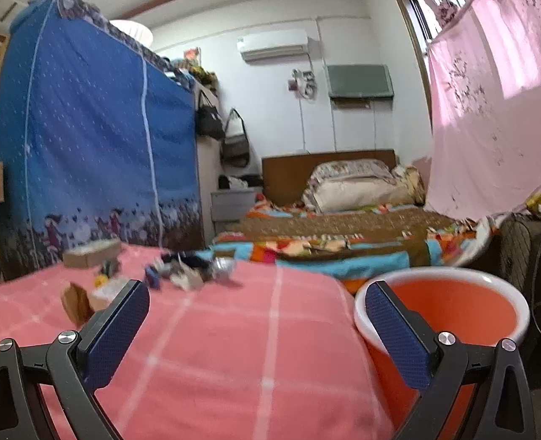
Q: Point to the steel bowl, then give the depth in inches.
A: This image doesn't seem to have a steel bowl in it.
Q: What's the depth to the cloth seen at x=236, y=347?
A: About 9.0 in.
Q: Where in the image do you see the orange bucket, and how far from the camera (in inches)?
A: x=458, y=309, 14.1 in
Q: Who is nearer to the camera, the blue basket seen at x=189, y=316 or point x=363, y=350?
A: I don't see a blue basket.
